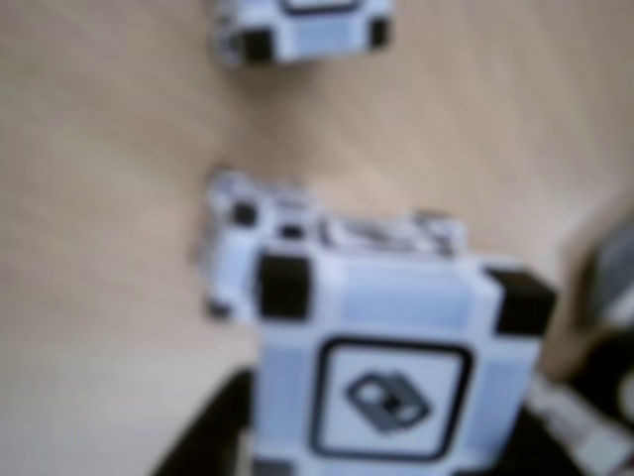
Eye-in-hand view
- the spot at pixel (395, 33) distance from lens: 0.117 m
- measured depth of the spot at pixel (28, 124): 0.095 m
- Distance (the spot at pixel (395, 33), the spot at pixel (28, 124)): 0.165 m
